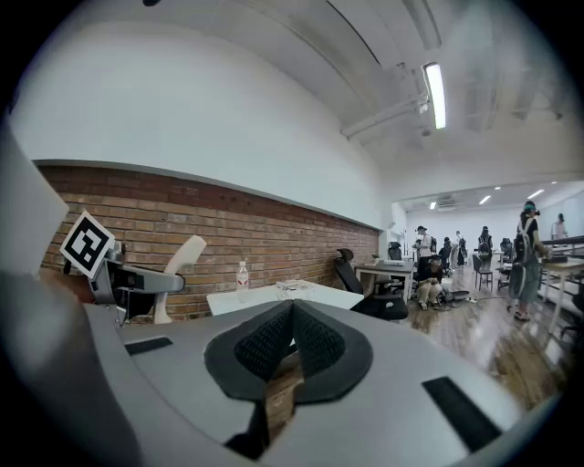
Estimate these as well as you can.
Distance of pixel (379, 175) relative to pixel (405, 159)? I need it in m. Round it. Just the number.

0.76

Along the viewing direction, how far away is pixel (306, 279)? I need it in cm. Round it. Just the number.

130

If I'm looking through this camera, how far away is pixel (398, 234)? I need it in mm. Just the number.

3626

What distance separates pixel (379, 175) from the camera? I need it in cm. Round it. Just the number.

299

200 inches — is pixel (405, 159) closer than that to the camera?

Yes

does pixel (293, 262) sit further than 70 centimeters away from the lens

Yes

